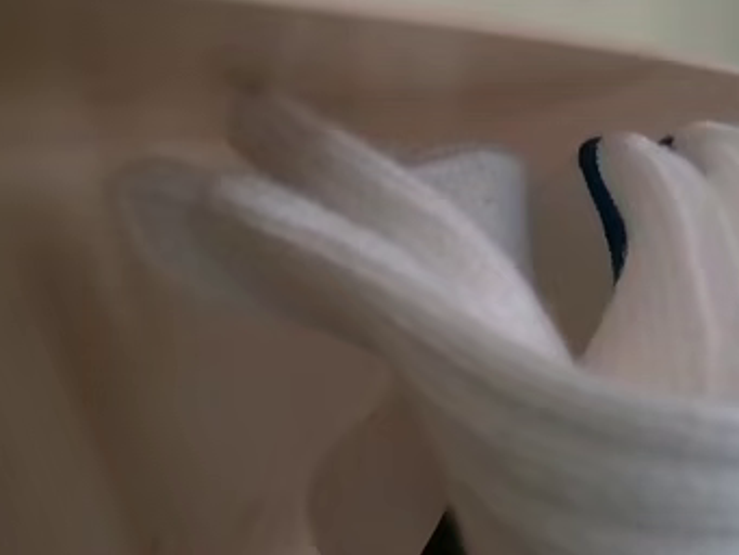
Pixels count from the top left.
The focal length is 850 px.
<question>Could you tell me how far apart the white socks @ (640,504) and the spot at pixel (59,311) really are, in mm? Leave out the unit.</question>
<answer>124</answer>
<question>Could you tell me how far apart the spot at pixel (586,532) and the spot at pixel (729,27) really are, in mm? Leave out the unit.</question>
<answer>374</answer>
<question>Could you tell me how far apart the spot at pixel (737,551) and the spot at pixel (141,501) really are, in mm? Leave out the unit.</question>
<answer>135</answer>
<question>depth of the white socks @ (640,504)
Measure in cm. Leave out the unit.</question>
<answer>5.6</answer>
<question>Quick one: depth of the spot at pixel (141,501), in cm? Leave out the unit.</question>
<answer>16.8</answer>
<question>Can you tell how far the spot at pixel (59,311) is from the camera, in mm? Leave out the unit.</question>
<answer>156</answer>
